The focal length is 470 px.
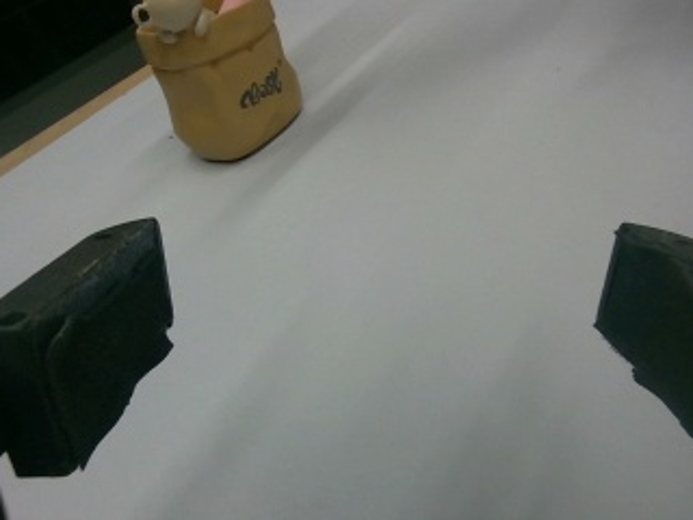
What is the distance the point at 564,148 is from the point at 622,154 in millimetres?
25

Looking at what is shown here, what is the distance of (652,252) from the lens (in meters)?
0.078

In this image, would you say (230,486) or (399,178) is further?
(399,178)

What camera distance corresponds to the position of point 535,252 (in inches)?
7.25

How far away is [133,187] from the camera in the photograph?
11.86 inches

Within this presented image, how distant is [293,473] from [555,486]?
7.6cm

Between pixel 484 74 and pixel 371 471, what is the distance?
24.7 centimetres

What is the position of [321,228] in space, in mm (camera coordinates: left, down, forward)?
(12, -15, 227)

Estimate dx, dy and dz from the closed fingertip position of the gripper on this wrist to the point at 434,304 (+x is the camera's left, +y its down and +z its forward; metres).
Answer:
(-0.022, 0.015, 0.068)

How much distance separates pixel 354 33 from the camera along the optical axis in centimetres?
39.2

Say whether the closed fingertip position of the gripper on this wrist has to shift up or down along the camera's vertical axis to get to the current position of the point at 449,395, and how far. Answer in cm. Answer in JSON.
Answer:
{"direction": "down", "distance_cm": 4.2}

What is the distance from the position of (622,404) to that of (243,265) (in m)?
0.160

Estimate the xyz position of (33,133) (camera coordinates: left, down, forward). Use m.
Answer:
(0.990, -0.401, 1.486)

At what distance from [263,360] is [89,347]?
11.1 cm

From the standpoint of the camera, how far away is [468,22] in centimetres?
35.0

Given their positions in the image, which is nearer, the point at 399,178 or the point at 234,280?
the point at 234,280

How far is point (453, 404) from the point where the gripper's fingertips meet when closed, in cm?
6.3

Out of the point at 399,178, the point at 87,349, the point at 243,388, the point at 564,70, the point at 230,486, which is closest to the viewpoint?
the point at 87,349

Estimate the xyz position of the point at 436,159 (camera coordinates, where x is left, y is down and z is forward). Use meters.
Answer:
(-0.047, -0.052, 0.243)

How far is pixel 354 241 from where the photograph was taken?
0.704 feet

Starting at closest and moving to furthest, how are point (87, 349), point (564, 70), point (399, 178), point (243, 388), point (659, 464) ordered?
point (87, 349) → point (659, 464) → point (243, 388) → point (399, 178) → point (564, 70)

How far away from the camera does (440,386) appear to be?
15.5 centimetres

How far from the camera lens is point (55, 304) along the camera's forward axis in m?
0.068

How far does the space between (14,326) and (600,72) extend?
297 mm

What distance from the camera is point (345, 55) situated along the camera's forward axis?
1.193 ft

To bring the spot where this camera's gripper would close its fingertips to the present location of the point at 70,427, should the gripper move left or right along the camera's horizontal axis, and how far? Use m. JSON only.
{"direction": "left", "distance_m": 0.051}

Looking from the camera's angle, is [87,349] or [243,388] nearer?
[87,349]
